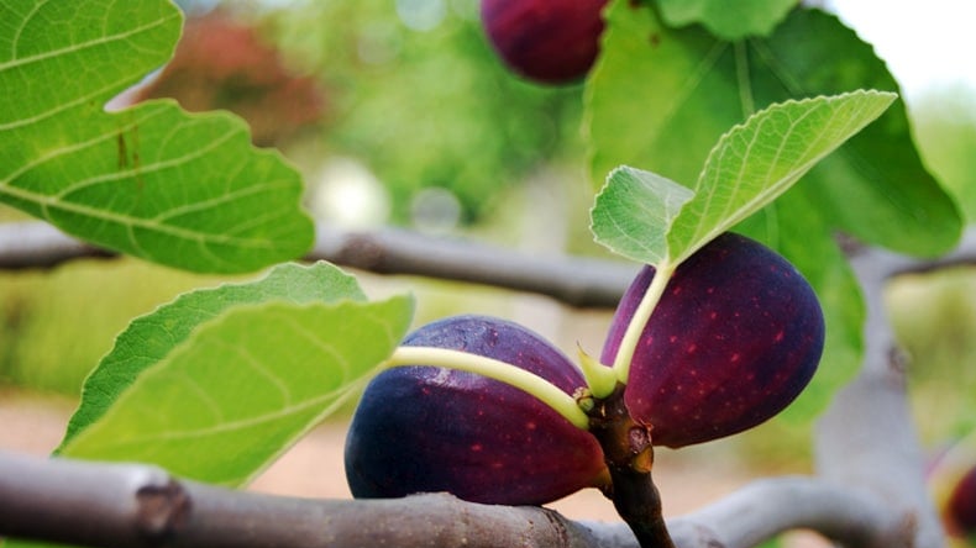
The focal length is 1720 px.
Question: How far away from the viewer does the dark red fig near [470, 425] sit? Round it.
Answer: approx. 0.34 metres

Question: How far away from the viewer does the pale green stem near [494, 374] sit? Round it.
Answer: approx. 0.32 metres

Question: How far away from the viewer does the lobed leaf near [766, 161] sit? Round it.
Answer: approx. 0.33 metres

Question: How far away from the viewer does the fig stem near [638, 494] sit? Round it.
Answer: approx. 0.33 metres

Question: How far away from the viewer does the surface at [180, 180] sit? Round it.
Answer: approx. 0.42 metres

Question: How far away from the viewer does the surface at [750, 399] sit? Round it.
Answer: approx. 0.34 metres

